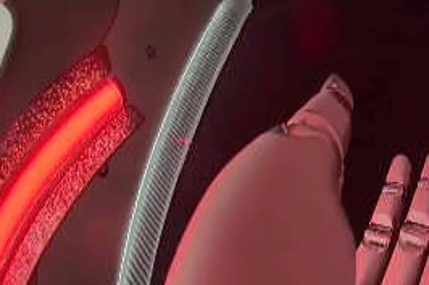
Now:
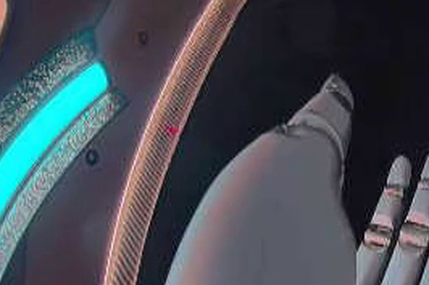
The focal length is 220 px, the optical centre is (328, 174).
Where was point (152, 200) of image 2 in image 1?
[163, 210]
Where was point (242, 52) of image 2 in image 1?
[249, 61]
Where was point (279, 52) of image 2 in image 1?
[287, 60]
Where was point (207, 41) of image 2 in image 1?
[214, 51]
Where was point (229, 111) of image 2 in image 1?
[239, 121]
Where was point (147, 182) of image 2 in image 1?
[158, 192]
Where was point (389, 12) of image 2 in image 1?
[394, 17]
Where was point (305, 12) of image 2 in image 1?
[311, 19]
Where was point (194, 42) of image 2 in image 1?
[201, 53]
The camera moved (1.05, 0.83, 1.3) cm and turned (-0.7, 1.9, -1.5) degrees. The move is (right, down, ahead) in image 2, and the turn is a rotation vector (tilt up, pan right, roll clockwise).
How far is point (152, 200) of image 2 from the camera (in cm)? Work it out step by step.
Match in image 1: (163, 210)
Lens distortion: too large to triangulate
Depth by eye: about 95.5 cm
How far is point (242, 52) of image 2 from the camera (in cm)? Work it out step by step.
Match in image 1: (249, 61)
Lens distortion: too large to triangulate
Depth by eye: about 108.3 cm
